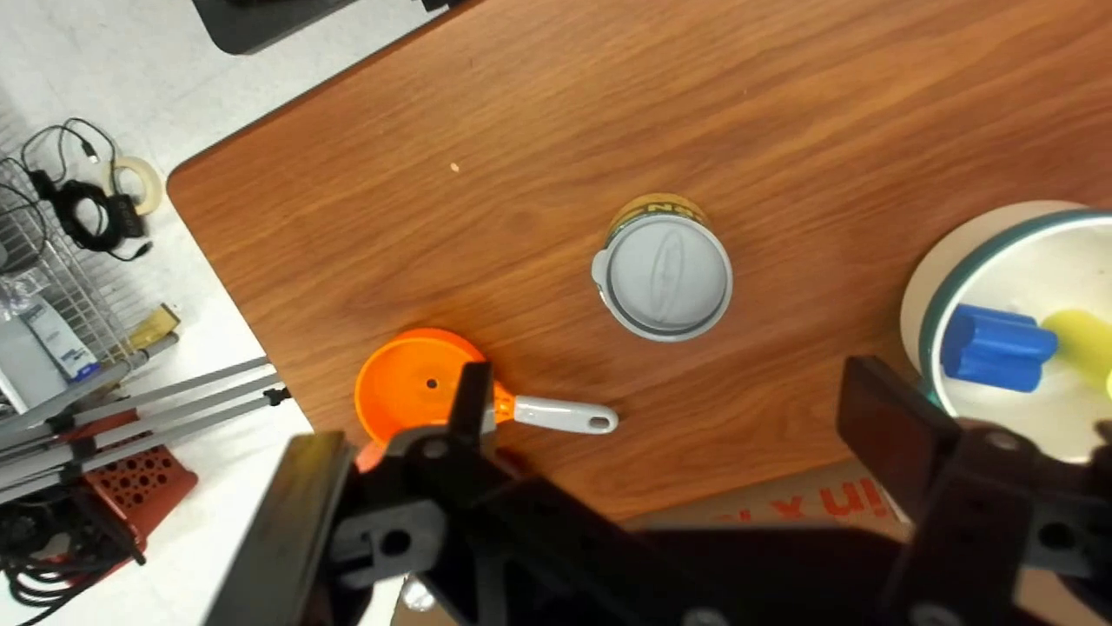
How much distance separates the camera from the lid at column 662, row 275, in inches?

The lid at column 662, row 275 sits about 12.5in away.

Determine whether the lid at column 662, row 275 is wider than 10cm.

no

